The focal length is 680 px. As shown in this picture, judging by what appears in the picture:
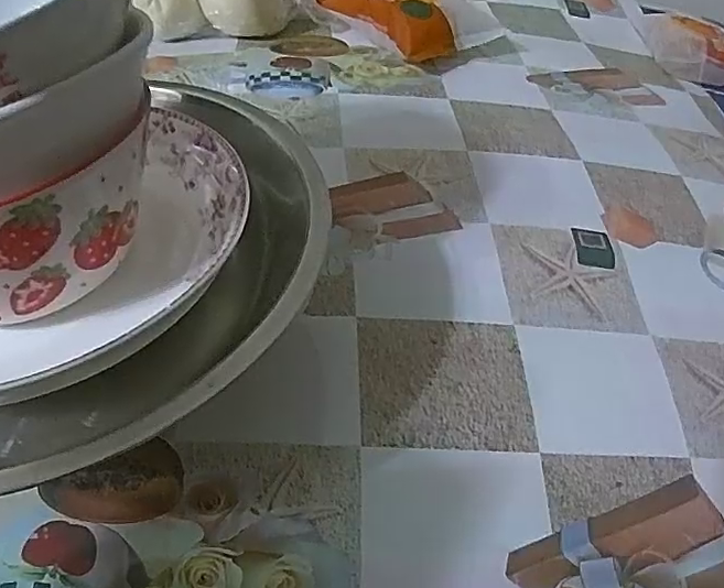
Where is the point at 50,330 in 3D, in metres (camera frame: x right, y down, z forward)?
(-0.107, 0.010, 0.216)

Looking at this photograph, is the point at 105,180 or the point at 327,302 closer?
the point at 105,180

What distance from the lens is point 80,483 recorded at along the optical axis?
0.214 meters

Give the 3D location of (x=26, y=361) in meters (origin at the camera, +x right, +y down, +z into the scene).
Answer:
(-0.110, 0.020, 0.203)

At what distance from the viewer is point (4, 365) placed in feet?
0.662

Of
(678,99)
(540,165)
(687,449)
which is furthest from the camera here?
(678,99)

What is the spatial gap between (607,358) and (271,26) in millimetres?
321

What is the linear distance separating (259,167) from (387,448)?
0.385ft

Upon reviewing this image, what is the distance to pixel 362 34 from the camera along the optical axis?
46.8 cm

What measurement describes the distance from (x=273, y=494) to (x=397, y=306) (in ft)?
0.327

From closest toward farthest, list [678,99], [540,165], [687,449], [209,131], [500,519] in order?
[500,519] → [687,449] → [209,131] → [540,165] → [678,99]

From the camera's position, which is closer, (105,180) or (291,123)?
(105,180)

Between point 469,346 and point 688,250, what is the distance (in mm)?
151

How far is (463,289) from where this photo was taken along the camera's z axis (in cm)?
29.3

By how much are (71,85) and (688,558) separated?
0.248 m

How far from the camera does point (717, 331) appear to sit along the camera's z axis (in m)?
0.293

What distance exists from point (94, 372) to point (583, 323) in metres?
0.203

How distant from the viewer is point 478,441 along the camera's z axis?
0.787 ft

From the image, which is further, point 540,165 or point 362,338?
point 540,165

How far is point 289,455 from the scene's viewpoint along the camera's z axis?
229 millimetres

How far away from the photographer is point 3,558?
19.0 centimetres

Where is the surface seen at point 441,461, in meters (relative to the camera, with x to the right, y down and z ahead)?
(0.029, 0.058, 0.233)

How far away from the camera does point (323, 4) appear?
46.1 cm
